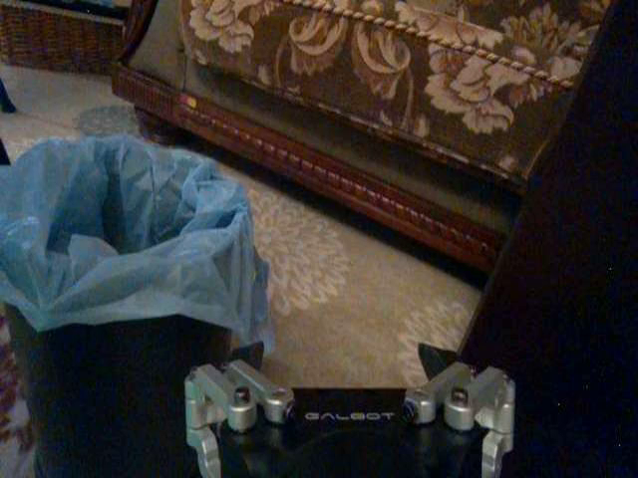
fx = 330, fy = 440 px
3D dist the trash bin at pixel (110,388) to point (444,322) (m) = 0.703
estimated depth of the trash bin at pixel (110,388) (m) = 0.294
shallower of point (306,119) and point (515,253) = point (515,253)
